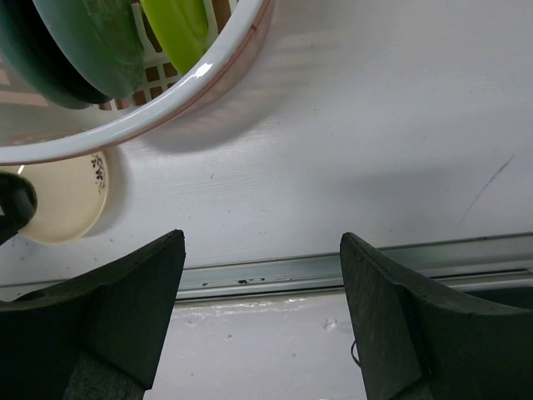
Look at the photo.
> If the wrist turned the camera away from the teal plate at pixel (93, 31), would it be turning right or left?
right
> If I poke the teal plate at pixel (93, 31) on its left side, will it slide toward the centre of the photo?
yes
